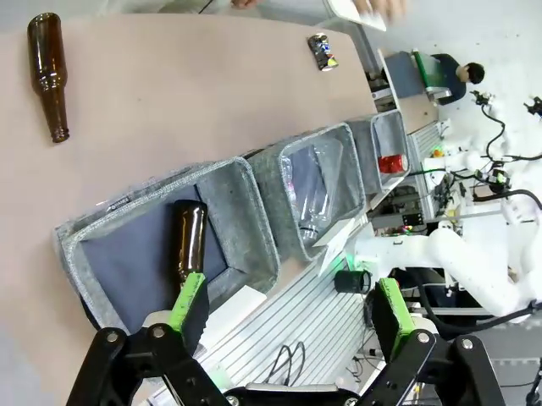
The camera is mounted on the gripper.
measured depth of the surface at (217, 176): 45.4 centimeters
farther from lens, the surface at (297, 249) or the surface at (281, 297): the surface at (281, 297)
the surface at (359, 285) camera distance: 77.5 centimeters
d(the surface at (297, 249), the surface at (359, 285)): 35.0 centimeters
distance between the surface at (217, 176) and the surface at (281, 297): 31.9 centimeters
